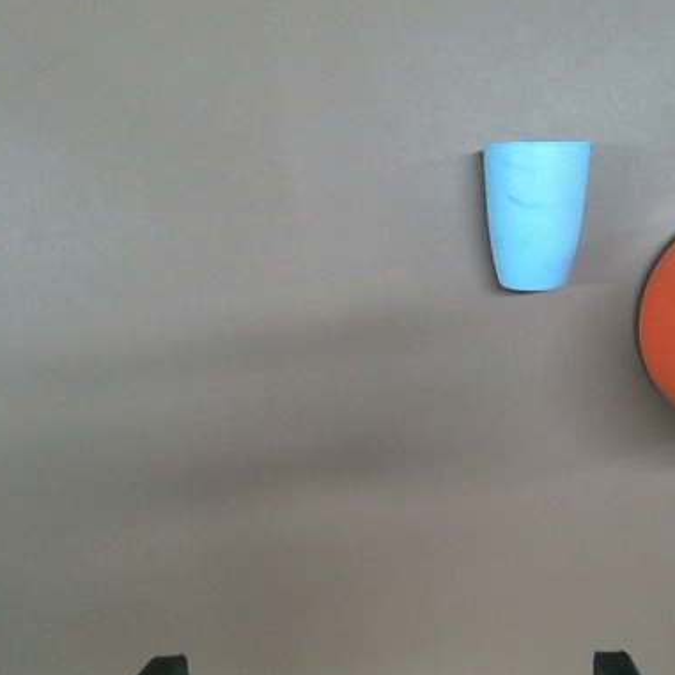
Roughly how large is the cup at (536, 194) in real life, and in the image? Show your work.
Actual size: about 11.0 cm
Opposite edges: (536, 142), (536, 291)
Apparent size = 291 - 142 = 149 px
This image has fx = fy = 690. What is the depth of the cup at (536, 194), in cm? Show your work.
Depth = focal length * actual size / apparent size = 690 * 11.0 / 149 = 50.9 cm
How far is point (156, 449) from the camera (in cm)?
61.0
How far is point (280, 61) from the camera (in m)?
0.518
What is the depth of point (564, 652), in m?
0.661
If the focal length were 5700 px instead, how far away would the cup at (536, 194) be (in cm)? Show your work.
Depth = focal length * actual size / apparent size = 5700 * 11.0 / 149 = 420.8 cm
